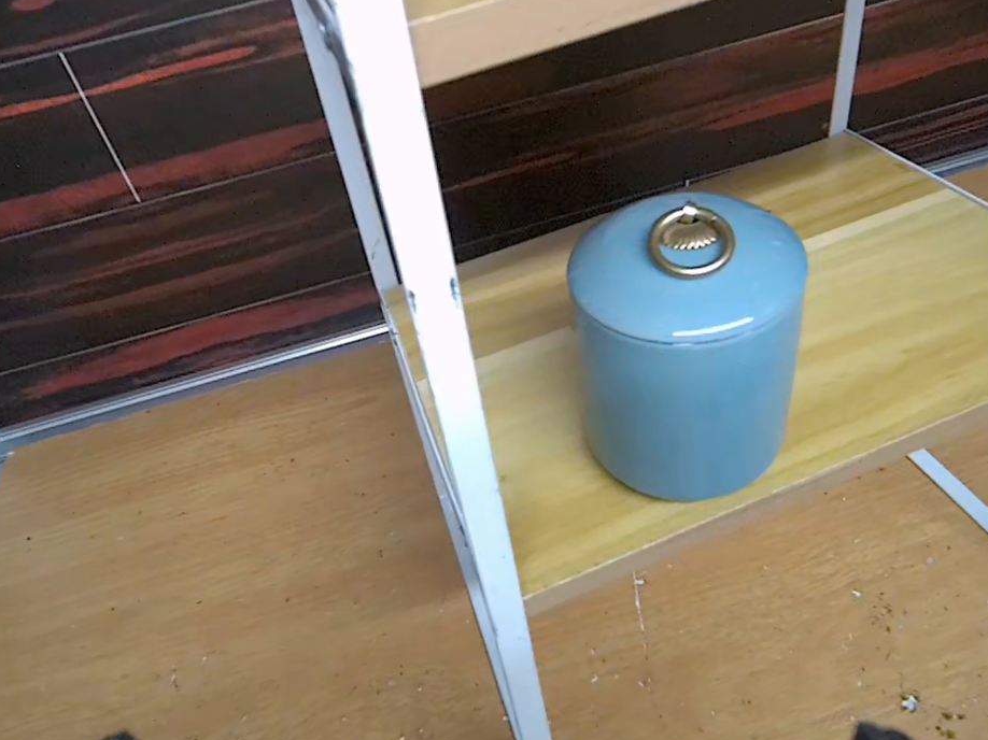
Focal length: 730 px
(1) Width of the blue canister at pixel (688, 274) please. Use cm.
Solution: 6.4 cm
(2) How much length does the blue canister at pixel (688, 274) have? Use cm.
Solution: 9.6 cm
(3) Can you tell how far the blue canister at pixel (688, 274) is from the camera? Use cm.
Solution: 21.0 cm
